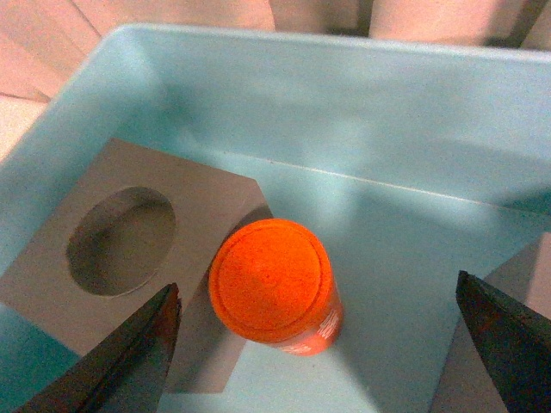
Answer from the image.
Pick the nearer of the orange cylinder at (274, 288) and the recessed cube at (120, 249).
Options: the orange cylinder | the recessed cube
the orange cylinder

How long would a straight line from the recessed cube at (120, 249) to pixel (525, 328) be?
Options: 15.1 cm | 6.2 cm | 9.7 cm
15.1 cm

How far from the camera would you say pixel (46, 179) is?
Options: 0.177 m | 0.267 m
0.177 m

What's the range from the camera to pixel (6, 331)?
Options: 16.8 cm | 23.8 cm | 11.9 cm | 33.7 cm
16.8 cm

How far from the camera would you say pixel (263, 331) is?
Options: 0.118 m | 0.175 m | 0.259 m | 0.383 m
0.118 m

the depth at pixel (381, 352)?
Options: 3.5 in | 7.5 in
7.5 in

